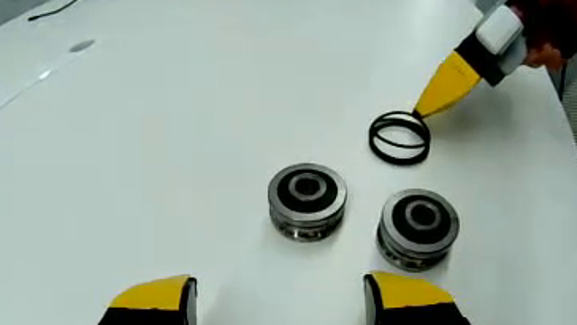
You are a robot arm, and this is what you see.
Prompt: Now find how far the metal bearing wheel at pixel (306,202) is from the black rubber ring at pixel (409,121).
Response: Just about 12.2cm.

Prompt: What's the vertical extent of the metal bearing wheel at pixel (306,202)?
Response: I'd say 2.2cm.

